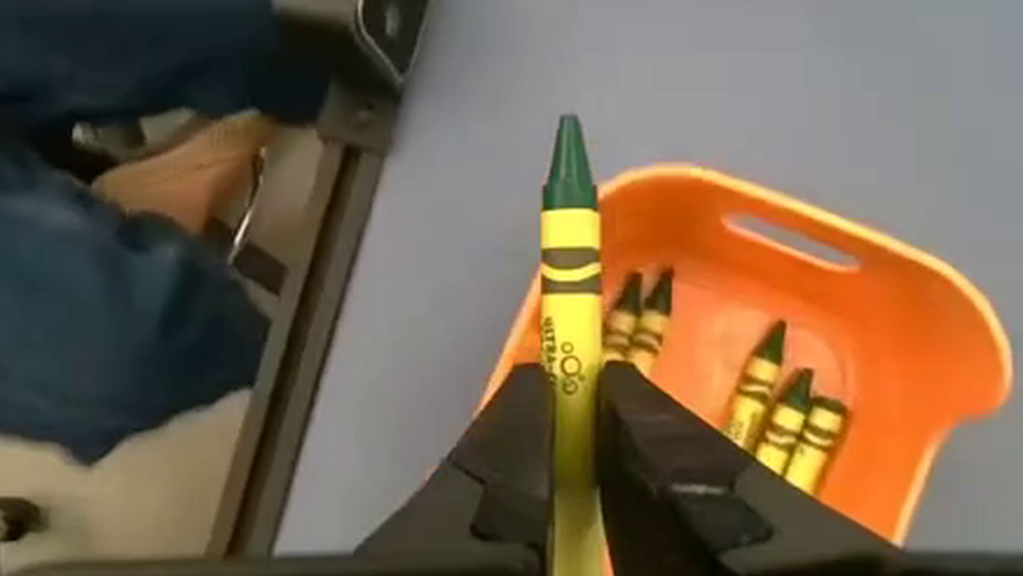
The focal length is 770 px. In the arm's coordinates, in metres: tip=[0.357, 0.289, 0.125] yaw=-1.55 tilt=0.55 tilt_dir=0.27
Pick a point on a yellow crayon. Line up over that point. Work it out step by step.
Yellow crayon: at (827, 413)
Where the gripper would land: (599, 415)
Error right in the picture ≈ 0.063 m
Error up in the picture ≈ 0.001 m
Picture right, in the arm's axes = (cos(yaw), sin(yaw)) = (cos(-1.55), sin(-1.55)) = (0.021, -1.000)
Picture up, in the arm's axes = (-sin(yaw), cos(yaw)) = (1.000, 0.021)
Move = error right · picture right + error up · picture up = 0.063 · (0.021, -1.000) + 0.001 · (1.000, 0.021) = (0.002, -0.063) m
Goal = tip + move = (0.357, 0.289) + (0.002, -0.063) = (0.359, 0.226) m
Distance to move = √(0.002² + (-0.063)²) = 0.063 m
Lined up to begin with (within 0.02 m)? 0.063 ≥ 0.02, so no
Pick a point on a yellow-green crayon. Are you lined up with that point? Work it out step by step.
Yellow-green crayon: at (567, 216)
Where the gripper would land: (599, 415)
Error right in the picture ≈ 0.000 m
Error up in the picture ≈ 0.026 m
Picture right, in the arm's axes = (cos(yaw), sin(yaw)) = (cos(-1.55), sin(-1.55)) = (0.021, -1.000)
Picture up, in the arm's axes = (-sin(yaw), cos(yaw)) = (1.000, 0.021)
Move = error right · picture right + error up · picture up = 0.000 · (0.021, -1.000) + 0.026 · (1.000, 0.021) = (0.026, 0.001) m
Goal = tip + move = (0.357, 0.289) + (0.026, 0.001) = (0.383, 0.290) m
Distance to move = √(0.026² + 0.001²) = 0.026 m
Lined up (within 0.02 m)? 0.026 ≥ 0.02, so no
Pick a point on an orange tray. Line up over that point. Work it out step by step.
Orange tray: at (895, 331)
Where the gripper would land: (599, 415)
Error right in the picture ≈ 0.076 m
Error up in the picture ≈ 0.021 m
Picture right, in the arm's axes = (cos(yaw), sin(yaw)) = (cos(-1.55), sin(-1.55)) = (0.021, -1.000)
Picture up, in the arm's axes = (-sin(yaw), cos(yaw)) = (1.000, 0.021)
Move = error right · picture right + error up · picture up = 0.076 · (0.021, -1.000) + 0.021 · (1.000, 0.021) = (0.023, -0.076) m
Goal = tip + move = (0.357, 0.289) + (0.023, -0.076) = (0.380, 0.213) m
Distance to move = √(0.023² + (-0.076)²) = 0.079 m
Lined up to begin with (within 0.02 m)? 0.079 ≥ 0.02, so no
